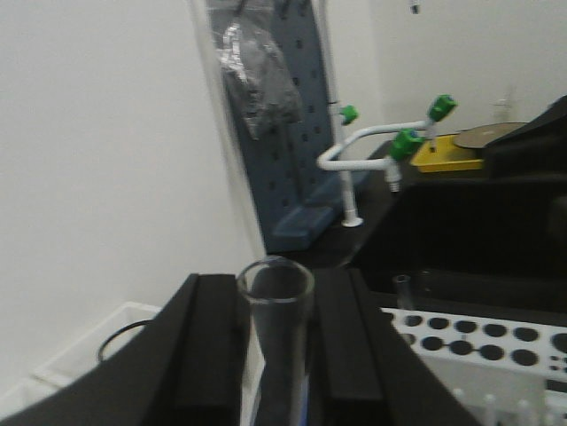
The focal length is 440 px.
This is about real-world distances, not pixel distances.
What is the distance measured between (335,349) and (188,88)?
75.2 cm

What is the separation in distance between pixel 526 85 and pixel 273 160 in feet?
3.06

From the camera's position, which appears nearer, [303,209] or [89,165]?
[89,165]

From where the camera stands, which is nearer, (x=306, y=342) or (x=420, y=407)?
(x=420, y=407)

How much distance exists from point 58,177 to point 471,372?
0.54 metres

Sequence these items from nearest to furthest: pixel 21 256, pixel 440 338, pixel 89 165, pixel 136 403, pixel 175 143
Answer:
pixel 136 403, pixel 440 338, pixel 21 256, pixel 89 165, pixel 175 143

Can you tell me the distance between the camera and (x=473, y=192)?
42.46 inches

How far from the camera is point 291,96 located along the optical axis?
0.89 meters

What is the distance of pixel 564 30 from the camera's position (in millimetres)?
1274

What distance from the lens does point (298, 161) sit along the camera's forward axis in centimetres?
104.1

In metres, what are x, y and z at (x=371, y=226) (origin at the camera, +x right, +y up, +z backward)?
(0.218, -0.072, -0.971)

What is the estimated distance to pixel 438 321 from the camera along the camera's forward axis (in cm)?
49.9

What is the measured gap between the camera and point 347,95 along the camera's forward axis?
1.39m

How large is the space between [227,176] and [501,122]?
103.7cm

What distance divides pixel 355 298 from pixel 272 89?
30.76 inches

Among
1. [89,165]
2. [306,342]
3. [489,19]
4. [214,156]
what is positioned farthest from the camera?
[489,19]

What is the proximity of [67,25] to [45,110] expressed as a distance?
0.407 ft

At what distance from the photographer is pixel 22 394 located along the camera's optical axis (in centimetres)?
53.7

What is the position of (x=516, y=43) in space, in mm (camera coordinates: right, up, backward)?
(741, 459, -1340)

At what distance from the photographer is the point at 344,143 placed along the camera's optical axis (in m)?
0.94

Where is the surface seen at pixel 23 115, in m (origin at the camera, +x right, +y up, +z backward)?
(-0.313, 0.098, -0.550)

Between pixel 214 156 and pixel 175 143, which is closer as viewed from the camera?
pixel 175 143

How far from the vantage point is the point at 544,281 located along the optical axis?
1.01 meters
